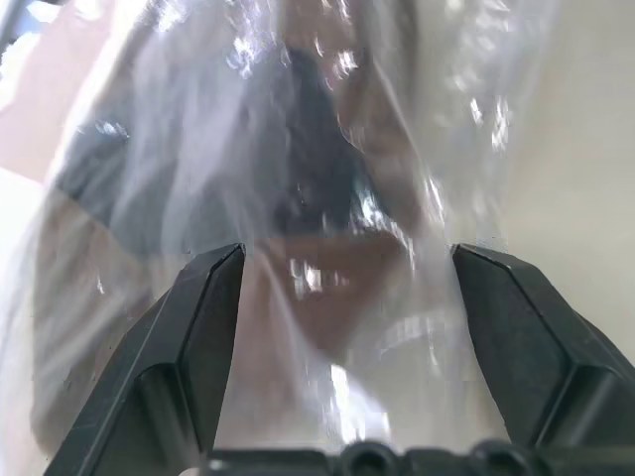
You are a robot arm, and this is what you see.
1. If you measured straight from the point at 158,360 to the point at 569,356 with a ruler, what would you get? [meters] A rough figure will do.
Somewhere around 0.06 meters.
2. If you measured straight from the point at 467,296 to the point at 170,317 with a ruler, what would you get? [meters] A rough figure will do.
Somewhere around 0.06 meters.
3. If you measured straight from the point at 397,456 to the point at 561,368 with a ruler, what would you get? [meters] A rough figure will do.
Somewhere around 0.03 meters.
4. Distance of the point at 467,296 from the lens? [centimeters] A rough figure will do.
9 centimeters.
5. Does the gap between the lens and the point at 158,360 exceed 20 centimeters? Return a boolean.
False
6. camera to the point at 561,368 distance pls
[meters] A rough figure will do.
Around 0.06 meters.
